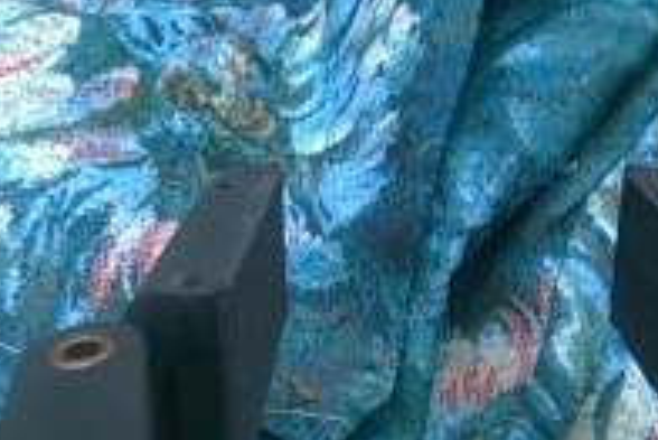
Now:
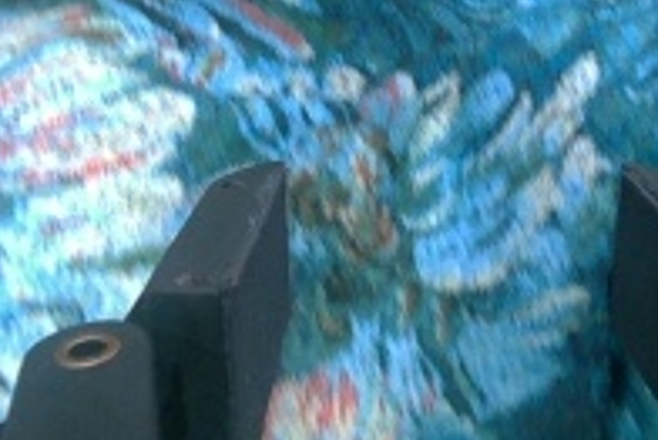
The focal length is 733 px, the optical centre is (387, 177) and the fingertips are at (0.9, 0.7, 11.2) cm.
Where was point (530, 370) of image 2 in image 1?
[364, 187]
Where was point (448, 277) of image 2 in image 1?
[315, 144]
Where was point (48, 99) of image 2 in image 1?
out of view
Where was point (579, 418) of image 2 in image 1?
[405, 219]
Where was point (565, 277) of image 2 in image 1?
[384, 107]
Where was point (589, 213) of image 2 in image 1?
[403, 56]
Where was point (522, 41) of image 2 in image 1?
out of view
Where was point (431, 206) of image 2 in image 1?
[306, 99]
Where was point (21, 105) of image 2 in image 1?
out of view
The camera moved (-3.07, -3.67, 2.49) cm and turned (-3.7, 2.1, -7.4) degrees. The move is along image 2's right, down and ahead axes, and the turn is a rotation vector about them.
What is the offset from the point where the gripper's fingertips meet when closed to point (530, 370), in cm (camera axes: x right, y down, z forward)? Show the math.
Match in image 1: (364, 187)
Lens distortion: small
With the camera's turn undone = (364, 187) rotated by (3.7, -2.1, 7.4) degrees = (339, 135)
Disparity in y = 135 - 370 = -235 px
Pixels from centre = 135 - 177 = -42 px
Depth = (focal length × move down - pixels from centre × move ahead) / disparity = (733 × (-3.67) - (-42) × 2.49) / (-235) = (-2690.11 - (-104.58)) / (-235) = -2585.53 / (-235) = 11.0 cm
Right of the camera = (x - centre x) × depth / focal length = (530 - 387) × 11.0 / 733 = 2.1 cm
Down from the camera = (y - centre y) × depth / focal length = (370 - 177) × 11.0 / 733 = 2.9 cm
Offset = (right, down, depth) - fingertips = (2.1, 2.9, 11.0) - (0.9, 0.7, 11.2) = (1.2, 2.2, -0.2) cm
Between the fingers? no
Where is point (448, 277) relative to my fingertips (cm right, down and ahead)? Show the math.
Match in image 1: (315, 144)
Lens distortion: small
With the camera's turn undone = (315, 144) rotated by (3.7, -2.1, 7.4) degrees = (295, 85)
Disparity in y = 85 - 277 = -192 px
Pixels from centre = 85 - 177 = -92 px
Depth = (focal length × move down - pixels from centre × move ahead) / disparity = (733 × (-3.67) - (-92) × 2.49) / (-192) = (-2690.11 - (-229.08)) / (-192) = -2461.03 / (-192) = 12.8 cm
Right of the camera = (x - centre x) × depth / focal length = (448 - 387) × 12.8 / 733 = 1.1 cm
Down from the camera = (y - centre y) × depth / focal length = (277 - 177) × 12.8 / 733 = 1.7 cm
Offset = (right, down, depth) - fingertips = (1.1, 1.7, 12.8) - (0.9, 0.7, 11.2) = (0.2, 1.0, 1.6) cm
Between the fingers? maybe
